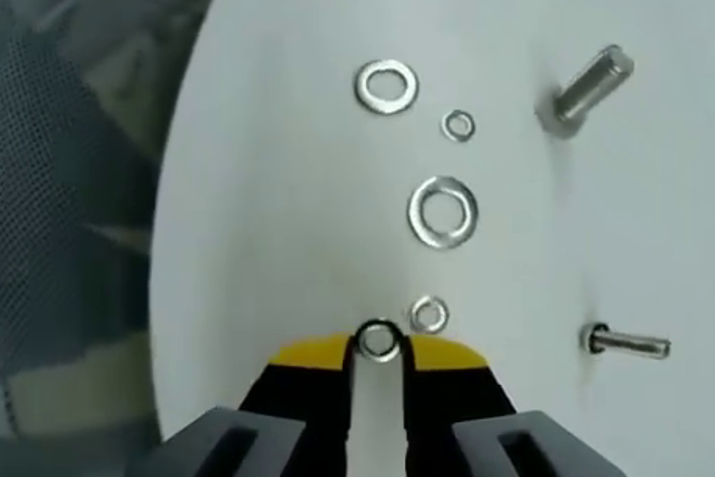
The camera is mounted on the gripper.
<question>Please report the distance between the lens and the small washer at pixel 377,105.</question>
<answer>17.3 centimetres</answer>
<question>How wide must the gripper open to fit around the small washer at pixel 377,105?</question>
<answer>3.4 centimetres</answer>
